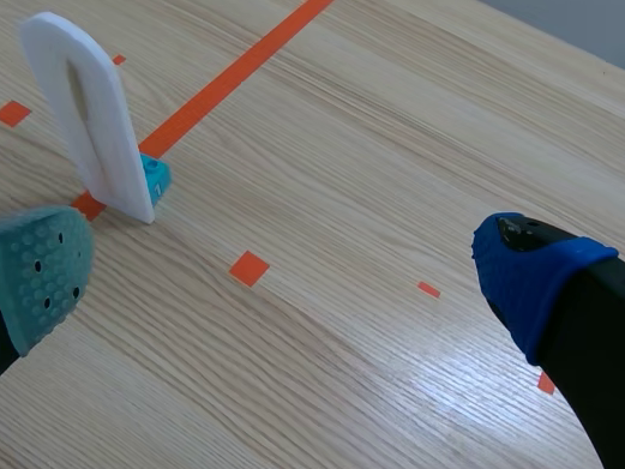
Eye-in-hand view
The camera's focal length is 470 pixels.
What's farther from the viewpoint: point (160, 17) or point (252, 314)? Answer in a sentence. -> Between point (160, 17) and point (252, 314), the more distant from the lens is point (160, 17).
Estimate the distance between the camera and point (624, 355). Measure in cm. Tell me briefly. -> Measured from the camera, point (624, 355) is 7.2 centimeters away.
Estimate the true distance between point (160, 17) and point (581, 210). Measure in cm. Tell me briefly. -> The distance from point (160, 17) to point (581, 210) is 39.6 centimeters.
In this image, is point (552, 401) over 50 centimeters away from the camera? Return a boolean. -> false
